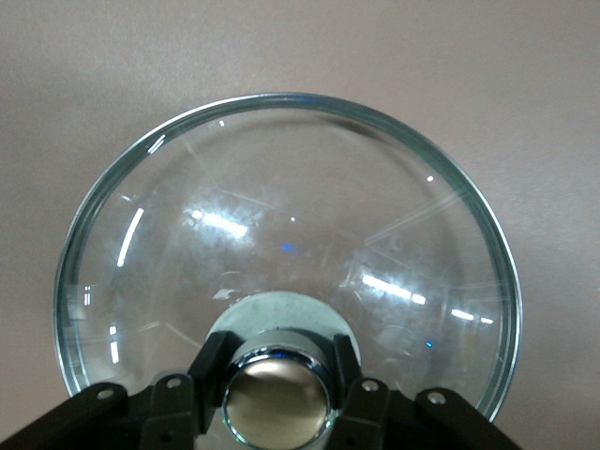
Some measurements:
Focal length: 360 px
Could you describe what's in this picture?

A black gripper is at a shiny round knob on a clear glass lid, which reflects bright lights against a plain brownish-grey surface.

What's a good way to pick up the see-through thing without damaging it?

Hold it firmly by its knob and set it down gently, since glass can crack or chip if it's knocked.

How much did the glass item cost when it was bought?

I can't tell its price from the photo.

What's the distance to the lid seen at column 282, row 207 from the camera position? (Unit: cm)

20 cm

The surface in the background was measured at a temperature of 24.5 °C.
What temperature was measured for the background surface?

It was measured at 24.5 °C.

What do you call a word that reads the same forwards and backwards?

A palindrome.

